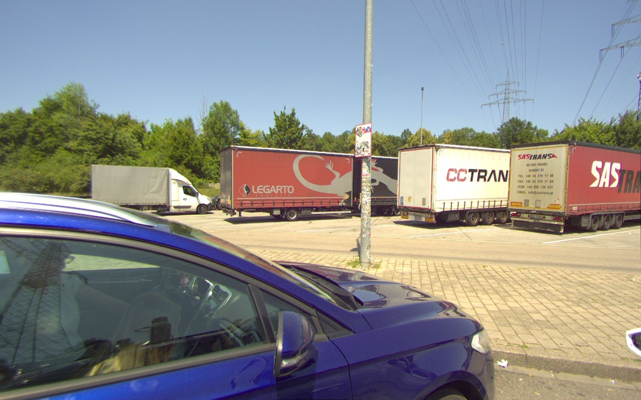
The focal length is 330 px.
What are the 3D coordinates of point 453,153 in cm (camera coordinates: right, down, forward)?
(655, -237, 1650)

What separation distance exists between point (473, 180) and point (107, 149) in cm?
4071

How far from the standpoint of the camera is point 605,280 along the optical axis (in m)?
5.54

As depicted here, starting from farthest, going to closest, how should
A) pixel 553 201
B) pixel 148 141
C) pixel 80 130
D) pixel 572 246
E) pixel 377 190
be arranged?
pixel 148 141
pixel 80 130
pixel 377 190
pixel 553 201
pixel 572 246

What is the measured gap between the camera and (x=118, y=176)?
68.2 feet

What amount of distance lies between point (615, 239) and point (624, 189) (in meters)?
7.15

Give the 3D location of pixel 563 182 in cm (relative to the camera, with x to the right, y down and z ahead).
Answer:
(1032, -82, 1412)

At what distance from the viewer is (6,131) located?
3676 cm

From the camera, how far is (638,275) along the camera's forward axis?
19.5 ft

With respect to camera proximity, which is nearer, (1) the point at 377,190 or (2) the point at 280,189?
(2) the point at 280,189

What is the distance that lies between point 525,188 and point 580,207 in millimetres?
2386

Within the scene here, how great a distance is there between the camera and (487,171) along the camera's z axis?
58.6 ft

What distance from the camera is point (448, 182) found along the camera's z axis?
53.7ft

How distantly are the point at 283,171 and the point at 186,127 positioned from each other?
80.8 ft

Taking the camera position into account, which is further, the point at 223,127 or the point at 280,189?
the point at 223,127

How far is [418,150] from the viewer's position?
16478 millimetres

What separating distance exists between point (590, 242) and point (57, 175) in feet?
120

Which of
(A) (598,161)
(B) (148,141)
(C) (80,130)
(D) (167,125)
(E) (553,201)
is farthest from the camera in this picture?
(B) (148,141)

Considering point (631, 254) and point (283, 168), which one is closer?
point (631, 254)

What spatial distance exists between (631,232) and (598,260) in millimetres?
9756

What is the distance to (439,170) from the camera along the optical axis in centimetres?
1606

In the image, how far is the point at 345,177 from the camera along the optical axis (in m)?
20.9

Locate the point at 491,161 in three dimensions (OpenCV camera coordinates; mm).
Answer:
(9248, -2183, 18052)
